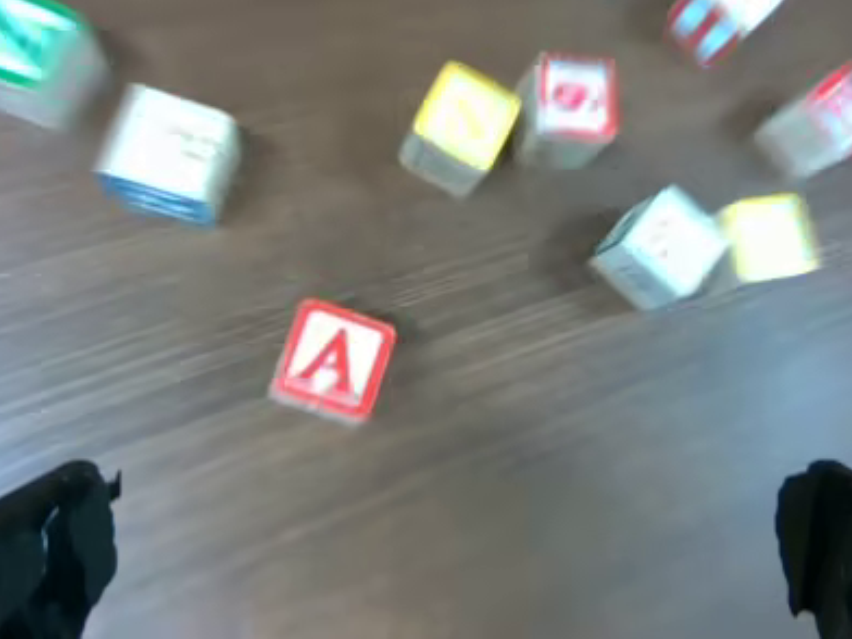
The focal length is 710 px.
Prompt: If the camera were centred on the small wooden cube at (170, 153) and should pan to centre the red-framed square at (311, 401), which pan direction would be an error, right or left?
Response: left

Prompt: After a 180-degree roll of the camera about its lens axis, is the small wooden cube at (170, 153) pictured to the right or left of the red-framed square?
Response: right

